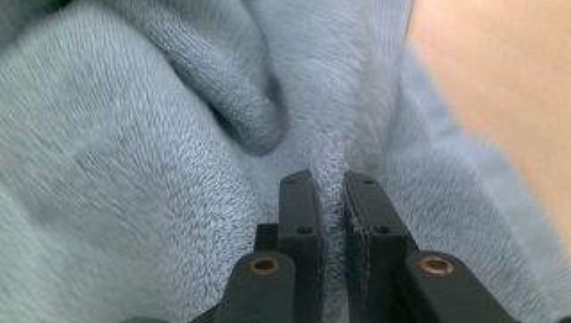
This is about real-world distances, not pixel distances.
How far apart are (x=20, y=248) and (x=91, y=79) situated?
2.68 inches

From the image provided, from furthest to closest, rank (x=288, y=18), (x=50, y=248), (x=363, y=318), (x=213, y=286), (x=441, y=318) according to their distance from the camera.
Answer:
(x=288, y=18)
(x=50, y=248)
(x=213, y=286)
(x=363, y=318)
(x=441, y=318)

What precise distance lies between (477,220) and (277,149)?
0.082 metres

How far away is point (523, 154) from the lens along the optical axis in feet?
0.535

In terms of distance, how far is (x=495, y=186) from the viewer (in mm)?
149

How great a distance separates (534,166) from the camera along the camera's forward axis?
0.159m

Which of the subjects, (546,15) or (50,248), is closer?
(50,248)

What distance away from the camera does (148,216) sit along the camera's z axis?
0.411 feet

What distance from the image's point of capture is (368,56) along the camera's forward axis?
16.5 cm

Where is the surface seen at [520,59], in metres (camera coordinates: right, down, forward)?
(0.116, -0.050, 0.190)

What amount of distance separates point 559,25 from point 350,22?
119 millimetres

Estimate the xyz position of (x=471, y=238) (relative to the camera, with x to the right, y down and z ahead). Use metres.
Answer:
(0.065, 0.027, 0.133)

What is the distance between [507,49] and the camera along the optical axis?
0.195 meters

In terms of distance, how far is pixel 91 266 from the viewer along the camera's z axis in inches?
5.13

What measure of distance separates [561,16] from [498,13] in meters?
0.030

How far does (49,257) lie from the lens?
137 mm

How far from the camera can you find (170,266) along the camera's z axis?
11.6 centimetres

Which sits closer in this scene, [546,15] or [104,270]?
[104,270]

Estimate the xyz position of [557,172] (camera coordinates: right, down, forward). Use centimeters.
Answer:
(11.2, 0.4, 15.7)

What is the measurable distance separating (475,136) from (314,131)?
80 millimetres

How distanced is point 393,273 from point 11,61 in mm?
142

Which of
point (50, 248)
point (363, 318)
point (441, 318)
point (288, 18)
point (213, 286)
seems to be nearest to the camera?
point (441, 318)

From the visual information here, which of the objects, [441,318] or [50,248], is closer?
[441,318]
